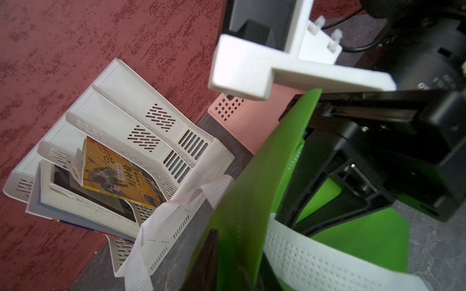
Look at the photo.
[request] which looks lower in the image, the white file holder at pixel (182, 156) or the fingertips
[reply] The fingertips.
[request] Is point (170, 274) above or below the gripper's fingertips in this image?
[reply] Below.
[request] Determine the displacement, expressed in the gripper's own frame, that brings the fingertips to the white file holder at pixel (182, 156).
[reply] 0.148 m left; 0.165 m down; 0.365 m forward.
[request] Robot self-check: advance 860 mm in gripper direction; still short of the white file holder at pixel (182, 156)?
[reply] No.
